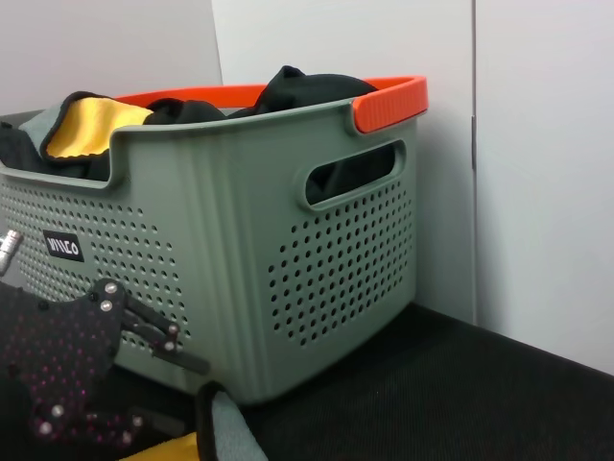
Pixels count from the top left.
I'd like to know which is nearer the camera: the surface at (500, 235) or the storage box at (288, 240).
storage box at (288, 240)

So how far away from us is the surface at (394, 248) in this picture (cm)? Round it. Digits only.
49

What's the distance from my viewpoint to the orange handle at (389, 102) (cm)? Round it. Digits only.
42

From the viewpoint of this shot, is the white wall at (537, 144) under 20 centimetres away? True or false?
false

